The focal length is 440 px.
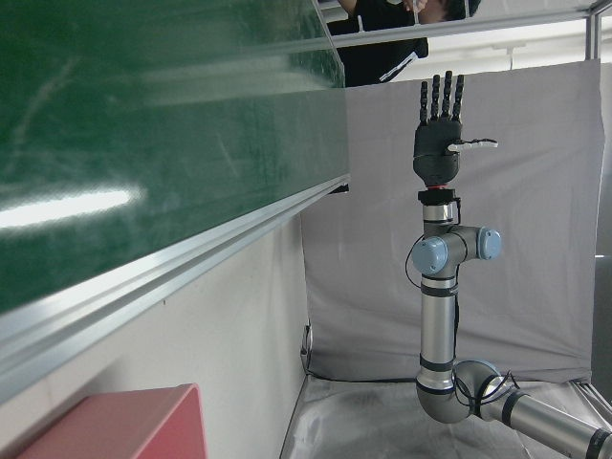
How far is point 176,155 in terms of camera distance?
0.195 metres

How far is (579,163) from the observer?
1.343m

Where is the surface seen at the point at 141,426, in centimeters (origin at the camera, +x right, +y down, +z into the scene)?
(-14.7, 17.5, 38.9)

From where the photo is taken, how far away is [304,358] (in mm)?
1427

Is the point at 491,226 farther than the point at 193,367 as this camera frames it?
Yes

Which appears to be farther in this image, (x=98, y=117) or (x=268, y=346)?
(x=268, y=346)

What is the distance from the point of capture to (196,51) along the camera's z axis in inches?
8.75

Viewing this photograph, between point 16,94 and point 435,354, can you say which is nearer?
point 16,94

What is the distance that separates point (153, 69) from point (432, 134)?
3.196 ft

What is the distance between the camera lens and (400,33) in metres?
1.393

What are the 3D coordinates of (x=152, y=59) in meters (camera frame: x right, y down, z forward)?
(-0.063, -0.069, 0.178)

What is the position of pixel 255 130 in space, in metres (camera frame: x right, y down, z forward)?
(-0.037, -0.071, 0.316)

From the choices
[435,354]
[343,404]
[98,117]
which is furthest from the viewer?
[343,404]

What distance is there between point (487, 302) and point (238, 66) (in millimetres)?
1352

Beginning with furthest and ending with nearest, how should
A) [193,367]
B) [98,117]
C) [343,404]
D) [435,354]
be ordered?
[343,404] > [435,354] > [193,367] > [98,117]

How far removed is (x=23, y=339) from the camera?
0.375 feet

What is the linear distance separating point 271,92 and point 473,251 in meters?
0.781

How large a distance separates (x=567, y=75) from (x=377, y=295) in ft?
2.941

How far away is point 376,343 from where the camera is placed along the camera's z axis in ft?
4.914

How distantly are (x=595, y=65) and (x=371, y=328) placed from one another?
3.481 feet

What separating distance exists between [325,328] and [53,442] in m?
1.202

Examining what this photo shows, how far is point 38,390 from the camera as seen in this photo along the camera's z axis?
371mm

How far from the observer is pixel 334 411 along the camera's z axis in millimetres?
1292
